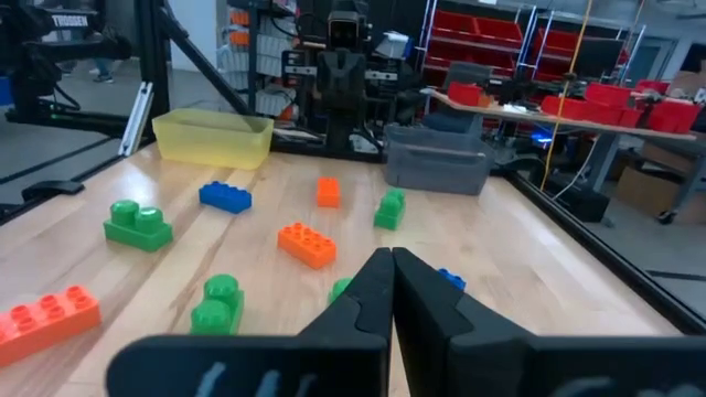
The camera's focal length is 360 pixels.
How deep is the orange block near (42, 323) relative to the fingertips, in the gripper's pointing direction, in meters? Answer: 0.105m
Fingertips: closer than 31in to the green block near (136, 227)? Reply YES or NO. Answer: YES
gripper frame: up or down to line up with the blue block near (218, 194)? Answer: down
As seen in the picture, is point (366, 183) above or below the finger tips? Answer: above
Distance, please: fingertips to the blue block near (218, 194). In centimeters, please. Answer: 40.3cm
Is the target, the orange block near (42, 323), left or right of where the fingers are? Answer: left
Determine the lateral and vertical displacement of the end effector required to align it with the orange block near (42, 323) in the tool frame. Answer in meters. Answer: 0.228m to the left and 0.111m down
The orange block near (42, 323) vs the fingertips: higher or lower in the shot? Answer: lower
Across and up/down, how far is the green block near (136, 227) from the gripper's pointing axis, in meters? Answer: 0.234m to the left and 0.096m down
